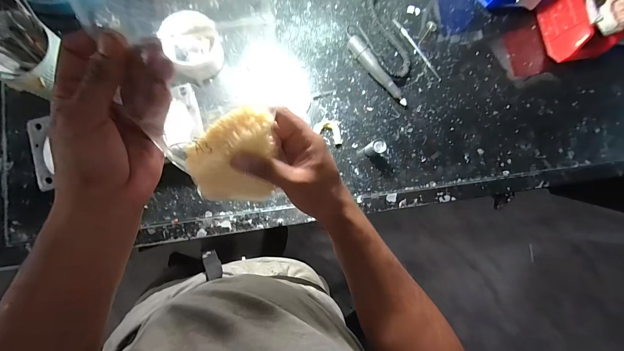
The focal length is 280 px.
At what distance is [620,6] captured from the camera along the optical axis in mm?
505

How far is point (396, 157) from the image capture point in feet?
1.811

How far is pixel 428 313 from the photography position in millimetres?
307

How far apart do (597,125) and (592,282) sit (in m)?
1.188

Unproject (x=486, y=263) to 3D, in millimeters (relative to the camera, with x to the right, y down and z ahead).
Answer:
(814, 408, 1296)

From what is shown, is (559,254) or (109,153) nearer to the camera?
(109,153)

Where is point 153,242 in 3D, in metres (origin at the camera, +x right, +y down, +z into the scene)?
(-0.272, 0.115, 0.477)

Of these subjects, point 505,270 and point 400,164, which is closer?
point 400,164

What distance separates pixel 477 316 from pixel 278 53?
1411 mm

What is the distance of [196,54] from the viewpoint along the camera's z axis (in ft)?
1.636

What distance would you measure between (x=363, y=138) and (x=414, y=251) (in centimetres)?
98.8

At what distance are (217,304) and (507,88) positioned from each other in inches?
26.46

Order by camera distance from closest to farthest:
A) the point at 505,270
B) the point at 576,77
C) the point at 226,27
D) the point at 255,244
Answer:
1. the point at 226,27
2. the point at 576,77
3. the point at 255,244
4. the point at 505,270

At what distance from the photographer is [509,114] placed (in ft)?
1.939

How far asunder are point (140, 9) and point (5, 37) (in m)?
0.195

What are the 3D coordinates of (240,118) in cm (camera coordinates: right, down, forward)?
(-6.4, -5.2, 25.0)

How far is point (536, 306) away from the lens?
1349mm

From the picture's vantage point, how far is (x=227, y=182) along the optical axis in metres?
0.279

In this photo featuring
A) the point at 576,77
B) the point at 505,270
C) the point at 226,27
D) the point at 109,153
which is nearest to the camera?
the point at 109,153

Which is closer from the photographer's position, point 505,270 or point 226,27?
point 226,27

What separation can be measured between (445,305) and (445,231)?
0.341m

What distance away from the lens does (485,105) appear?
0.587 m

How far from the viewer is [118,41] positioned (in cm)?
19.4
